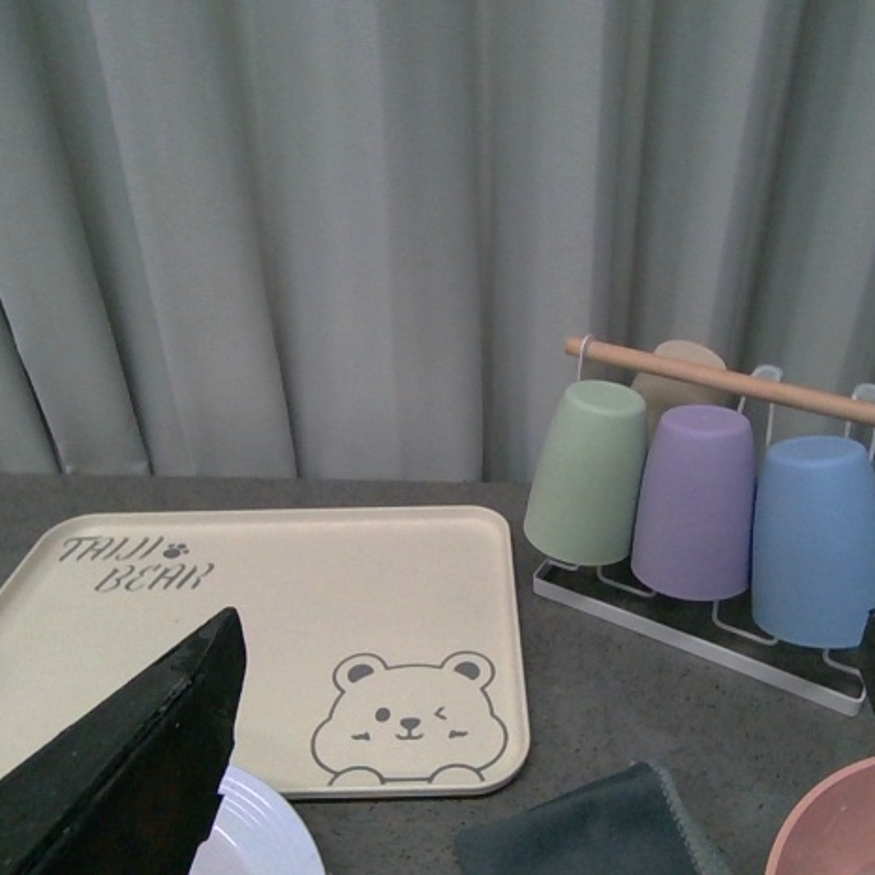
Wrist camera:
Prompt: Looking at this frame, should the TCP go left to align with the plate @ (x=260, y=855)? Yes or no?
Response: yes

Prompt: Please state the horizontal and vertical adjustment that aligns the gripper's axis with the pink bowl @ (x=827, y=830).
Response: 141 mm right, 226 mm down

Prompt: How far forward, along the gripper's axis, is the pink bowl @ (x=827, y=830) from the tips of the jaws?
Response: 119 mm

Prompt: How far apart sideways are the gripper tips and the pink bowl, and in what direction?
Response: 141 mm right

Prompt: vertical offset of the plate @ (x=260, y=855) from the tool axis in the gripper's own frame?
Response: 275 mm down

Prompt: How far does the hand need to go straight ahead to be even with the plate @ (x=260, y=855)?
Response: 138 mm

